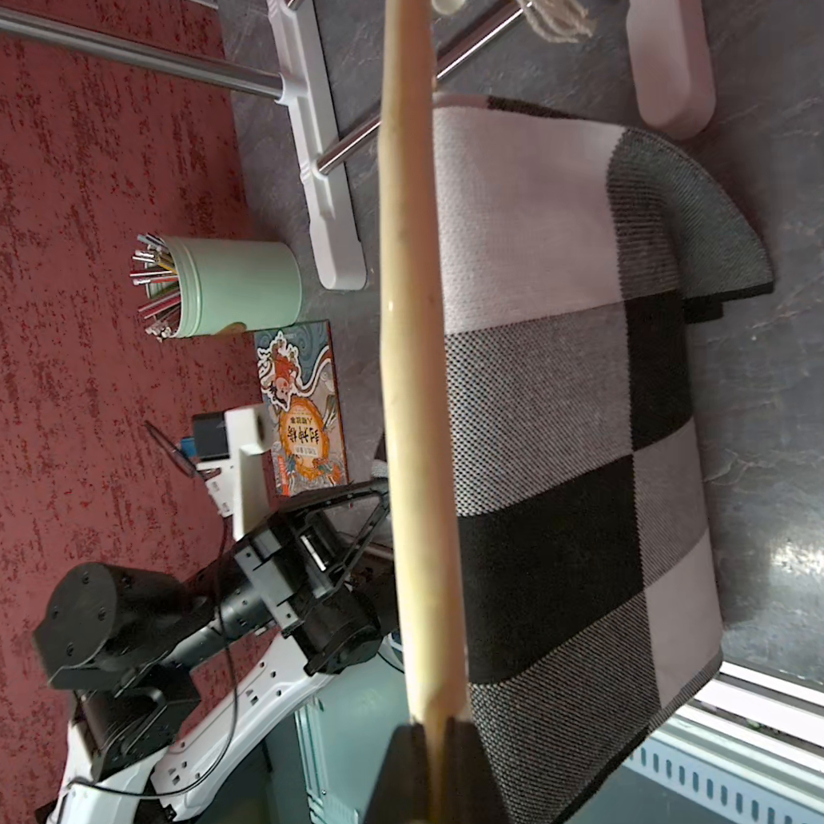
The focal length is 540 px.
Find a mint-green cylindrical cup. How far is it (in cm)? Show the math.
Position in the image: (238, 280)
Endpoints: (179, 286), (299, 273)
Size in the image = √((299 - 179)² + (286 - 273)²) = 121 px
True size ≈ 14.9 cm
Depth = focal length × true size / size in the image = 540 × 14.9 / 121 = 66.5 cm
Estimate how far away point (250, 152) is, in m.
0.721
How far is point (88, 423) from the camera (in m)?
0.692
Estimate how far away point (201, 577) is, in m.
0.381
